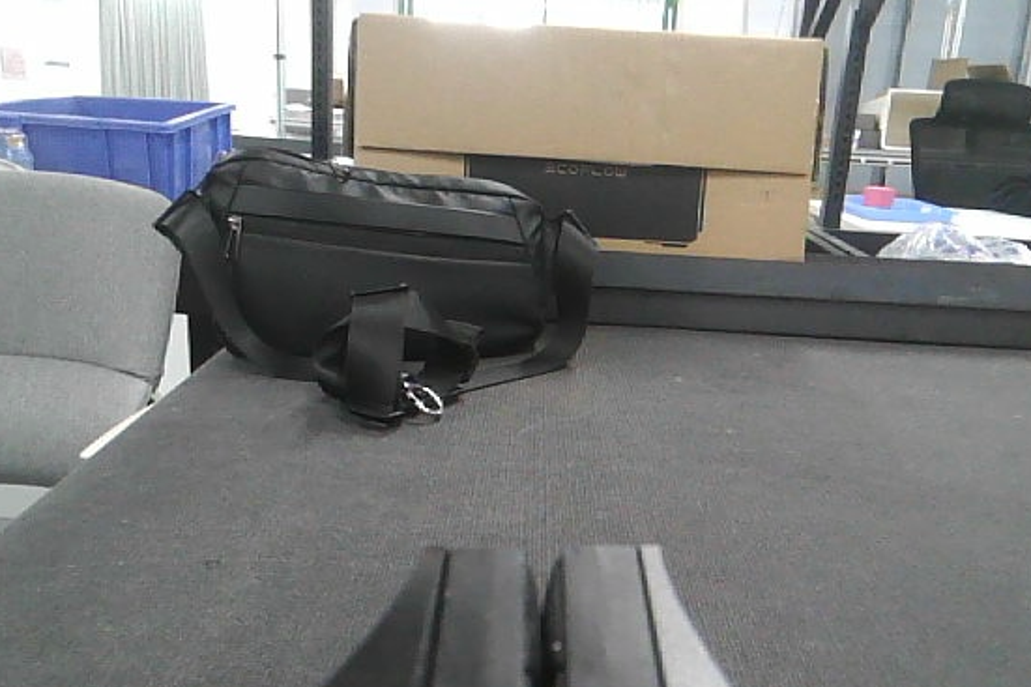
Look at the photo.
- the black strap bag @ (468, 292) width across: 32.1 cm
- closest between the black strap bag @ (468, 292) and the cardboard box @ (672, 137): the black strap bag
